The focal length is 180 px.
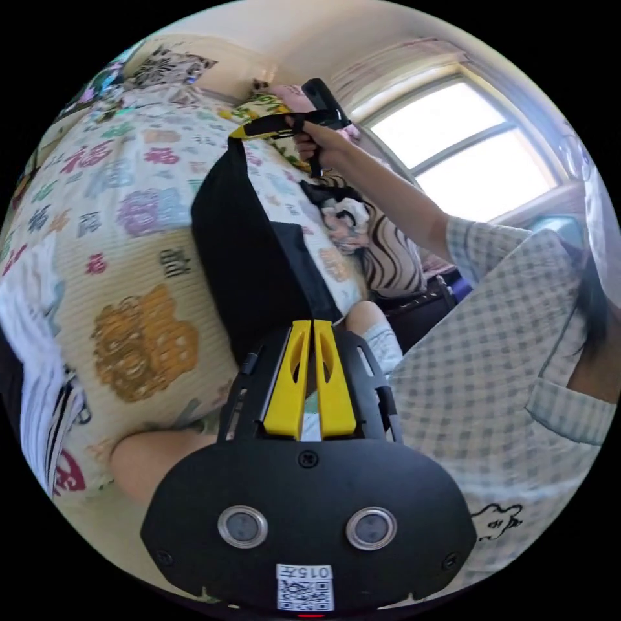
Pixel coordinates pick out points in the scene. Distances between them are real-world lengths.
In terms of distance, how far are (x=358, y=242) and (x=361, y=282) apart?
201 millimetres

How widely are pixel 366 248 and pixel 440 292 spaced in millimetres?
428

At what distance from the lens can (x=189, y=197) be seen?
13.82 inches

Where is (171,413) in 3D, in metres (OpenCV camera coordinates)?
(-0.231, 0.158, 0.216)

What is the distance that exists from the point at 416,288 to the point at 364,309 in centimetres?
34.8

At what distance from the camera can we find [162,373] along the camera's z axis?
0.732 ft

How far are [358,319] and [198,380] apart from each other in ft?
1.810

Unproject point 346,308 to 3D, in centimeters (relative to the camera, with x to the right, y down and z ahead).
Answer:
(13.0, -3.3, 70.0)

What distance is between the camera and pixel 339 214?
2.634ft

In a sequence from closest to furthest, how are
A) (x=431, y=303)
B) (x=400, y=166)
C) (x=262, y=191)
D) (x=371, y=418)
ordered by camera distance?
(x=371, y=418), (x=262, y=191), (x=431, y=303), (x=400, y=166)

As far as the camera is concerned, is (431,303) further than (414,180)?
No

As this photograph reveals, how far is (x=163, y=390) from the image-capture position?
0.216 m

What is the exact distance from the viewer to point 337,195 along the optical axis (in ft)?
2.909

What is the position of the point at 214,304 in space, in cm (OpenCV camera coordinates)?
(-19.6, -2.5, 33.0)

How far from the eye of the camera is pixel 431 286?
83.6 centimetres

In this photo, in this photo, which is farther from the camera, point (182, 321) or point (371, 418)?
point (182, 321)

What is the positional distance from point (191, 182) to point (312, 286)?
19.46 inches

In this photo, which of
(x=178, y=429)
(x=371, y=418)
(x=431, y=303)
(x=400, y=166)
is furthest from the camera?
(x=400, y=166)

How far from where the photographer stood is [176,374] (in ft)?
0.790

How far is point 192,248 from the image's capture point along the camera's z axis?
32.8 centimetres

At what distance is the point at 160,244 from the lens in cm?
27.6

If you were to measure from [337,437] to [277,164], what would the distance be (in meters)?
1.134

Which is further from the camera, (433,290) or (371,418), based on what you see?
(433,290)
